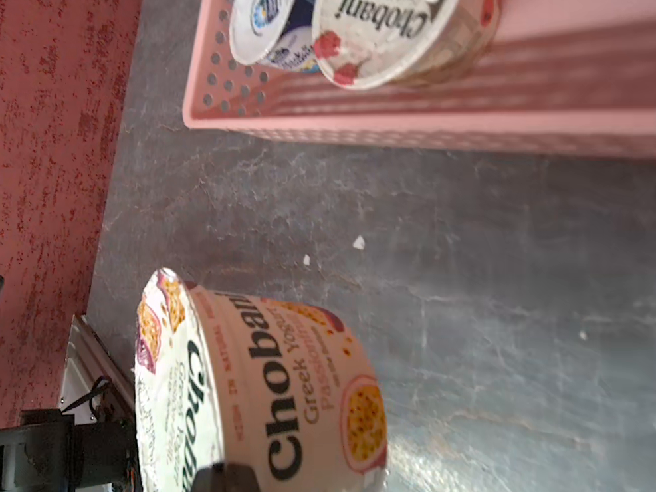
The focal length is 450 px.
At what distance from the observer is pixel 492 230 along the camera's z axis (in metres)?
0.253

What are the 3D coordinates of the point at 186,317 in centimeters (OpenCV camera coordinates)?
(-3.7, 1.7, 11.1)

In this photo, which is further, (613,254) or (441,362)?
(441,362)

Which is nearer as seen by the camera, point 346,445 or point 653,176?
point 346,445

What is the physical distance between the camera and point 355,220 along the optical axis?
31.2 centimetres

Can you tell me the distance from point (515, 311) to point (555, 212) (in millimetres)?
46

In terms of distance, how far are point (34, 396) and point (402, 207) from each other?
737 millimetres

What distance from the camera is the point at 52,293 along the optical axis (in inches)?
26.69

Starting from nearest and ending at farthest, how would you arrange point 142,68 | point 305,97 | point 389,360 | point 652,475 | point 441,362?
point 652,475 → point 441,362 → point 389,360 → point 305,97 → point 142,68

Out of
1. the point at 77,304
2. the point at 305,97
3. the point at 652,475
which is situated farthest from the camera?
the point at 77,304

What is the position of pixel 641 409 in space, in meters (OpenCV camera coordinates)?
(0.116, 0.059, 0.209)

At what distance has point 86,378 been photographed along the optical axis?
63.4 centimetres

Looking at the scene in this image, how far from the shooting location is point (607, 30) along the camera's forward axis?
228 mm

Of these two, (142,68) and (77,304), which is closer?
(142,68)

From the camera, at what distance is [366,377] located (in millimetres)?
128

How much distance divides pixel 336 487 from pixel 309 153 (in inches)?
10.47

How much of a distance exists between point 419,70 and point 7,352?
0.746 meters

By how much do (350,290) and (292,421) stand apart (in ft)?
0.675

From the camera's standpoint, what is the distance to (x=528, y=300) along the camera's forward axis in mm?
239

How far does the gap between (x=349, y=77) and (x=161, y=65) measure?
1.351 feet

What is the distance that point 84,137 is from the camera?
667 millimetres

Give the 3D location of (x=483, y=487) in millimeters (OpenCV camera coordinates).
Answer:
(71, 109, 243)

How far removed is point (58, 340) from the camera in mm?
703
